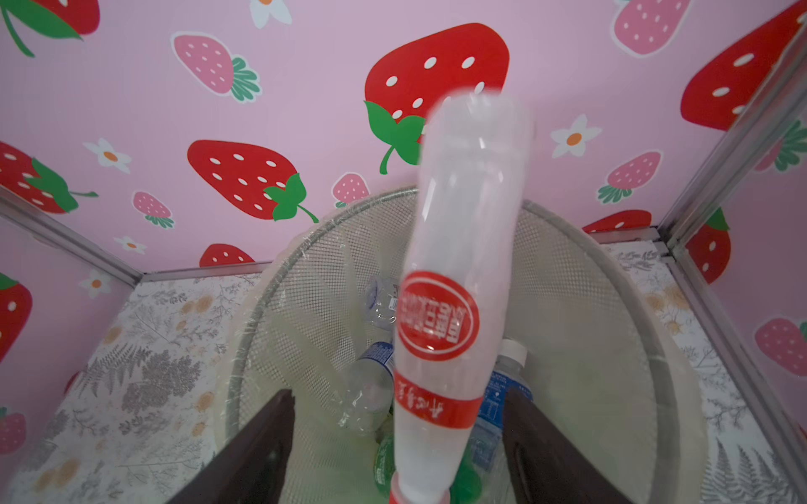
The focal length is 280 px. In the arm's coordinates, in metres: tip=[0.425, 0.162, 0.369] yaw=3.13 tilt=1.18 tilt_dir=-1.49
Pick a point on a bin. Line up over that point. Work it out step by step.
Bin: at (611, 284)
Going straight down, the gripper lands at: (456, 474)
Offset right in the picture ≈ 0.122 m
Offset up in the picture ≈ 0.073 m
Picture right, in the arm's axes = (cos(yaw), sin(yaw)) = (cos(3.13), sin(3.13)) = (-1.000, 0.012)
Picture up, in the arm's axes = (-sin(yaw), cos(yaw)) = (-0.012, -1.000)
Move = offset right × picture right + offset up × picture up = 0.122 × (-1.000, 0.012) + 0.073 × (-0.012, -1.000) = (-0.123, -0.072) m
Goal = tip + move = (0.425, 0.162) + (-0.123, -0.072) = (0.302, 0.090) m
Distance to move = √((-0.123)² + (-0.072)²) = 0.143 m
Already lined up (within 0.02 m)? 0.143 ≥ 0.02, so no
